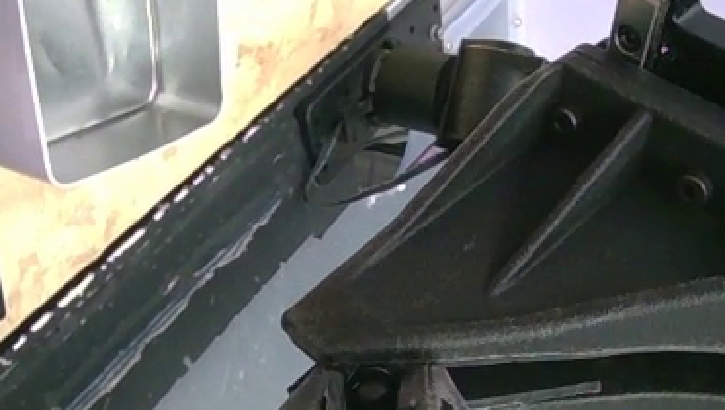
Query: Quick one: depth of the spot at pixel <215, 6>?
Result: About 42.6 centimeters.
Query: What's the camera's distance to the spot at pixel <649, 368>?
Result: About 15.6 centimeters.
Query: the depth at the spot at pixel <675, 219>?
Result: About 15.8 centimeters.
